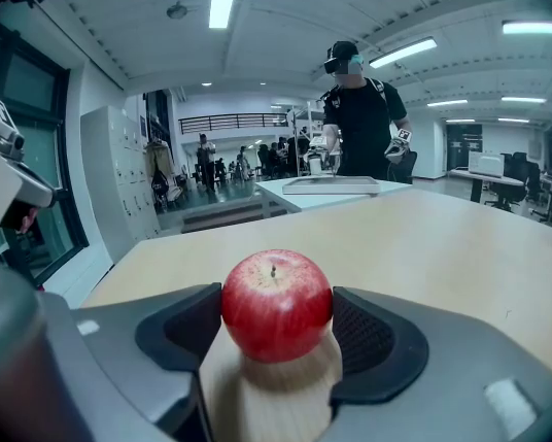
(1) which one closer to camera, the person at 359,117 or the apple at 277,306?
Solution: apple
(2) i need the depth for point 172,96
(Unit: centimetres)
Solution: 383.3
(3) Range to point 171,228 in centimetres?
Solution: 239.0
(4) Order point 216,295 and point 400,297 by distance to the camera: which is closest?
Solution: point 216,295
